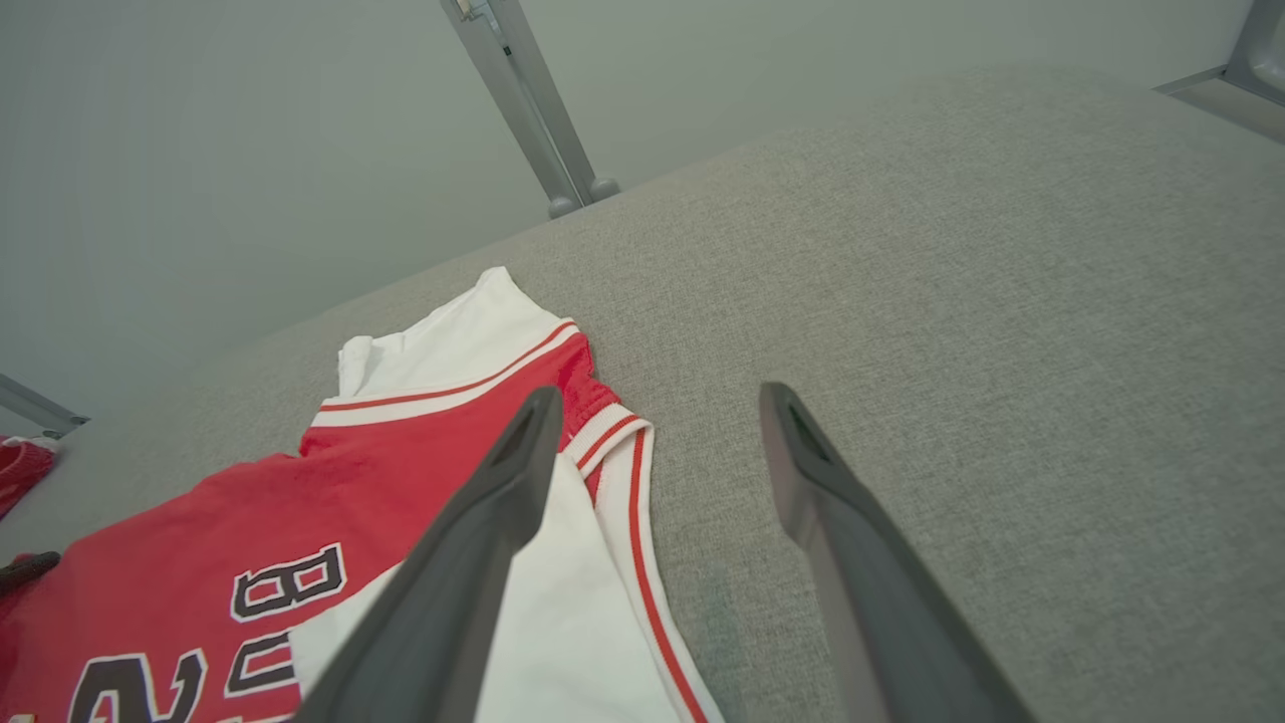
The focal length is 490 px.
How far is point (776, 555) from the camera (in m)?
0.17
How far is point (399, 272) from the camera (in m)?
0.74
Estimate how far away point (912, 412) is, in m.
0.18
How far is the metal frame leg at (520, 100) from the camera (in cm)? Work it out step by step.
Real size ≈ 7.5 cm
Edges: (500, 111), (554, 83)
Size in the image = √((554 − 500)² + (111 − 83)²) = 61 px
Distance = focal length × real size / size in the image = 490 × 7.5 / 61 = 60.2 cm
